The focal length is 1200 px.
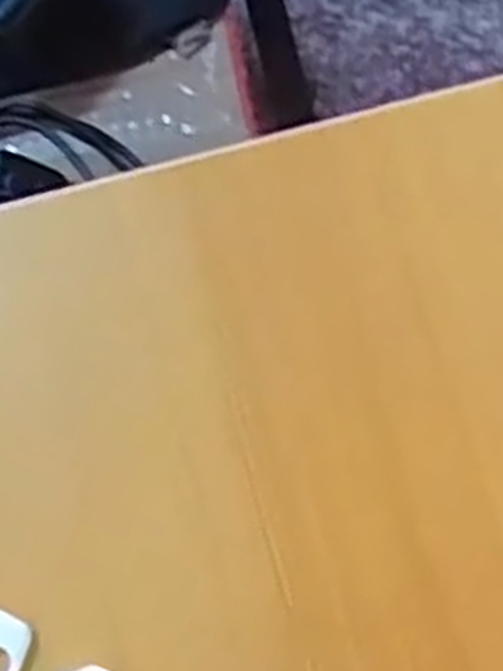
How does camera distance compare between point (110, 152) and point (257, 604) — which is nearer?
point (257, 604)

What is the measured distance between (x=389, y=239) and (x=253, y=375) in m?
0.033

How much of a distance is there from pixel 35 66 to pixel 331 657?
1.289ft

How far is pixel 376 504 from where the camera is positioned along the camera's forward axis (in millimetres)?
197

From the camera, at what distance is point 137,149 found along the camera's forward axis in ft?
1.676

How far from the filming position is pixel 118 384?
0.204 m

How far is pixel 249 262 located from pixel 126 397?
3.1cm

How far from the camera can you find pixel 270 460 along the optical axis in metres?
0.200

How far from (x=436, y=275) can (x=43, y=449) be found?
0.073 meters

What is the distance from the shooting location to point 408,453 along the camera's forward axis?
199 mm

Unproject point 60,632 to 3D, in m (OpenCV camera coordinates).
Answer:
(-0.031, 0.048, 0.193)

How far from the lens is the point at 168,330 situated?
206 mm

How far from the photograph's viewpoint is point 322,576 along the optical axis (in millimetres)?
195

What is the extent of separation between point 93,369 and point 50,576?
3.5 cm

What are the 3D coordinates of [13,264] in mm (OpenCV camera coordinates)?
(-41, -12, 207)

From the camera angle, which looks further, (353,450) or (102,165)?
(102,165)

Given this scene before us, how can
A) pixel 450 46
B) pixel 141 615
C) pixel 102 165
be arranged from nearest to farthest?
pixel 141 615
pixel 102 165
pixel 450 46

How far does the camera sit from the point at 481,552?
0.195 meters

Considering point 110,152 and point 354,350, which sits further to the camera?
point 110,152

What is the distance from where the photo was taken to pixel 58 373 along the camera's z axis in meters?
0.204

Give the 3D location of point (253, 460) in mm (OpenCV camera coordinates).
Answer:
(0, 21, 200)

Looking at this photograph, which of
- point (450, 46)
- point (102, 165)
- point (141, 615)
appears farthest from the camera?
point (450, 46)
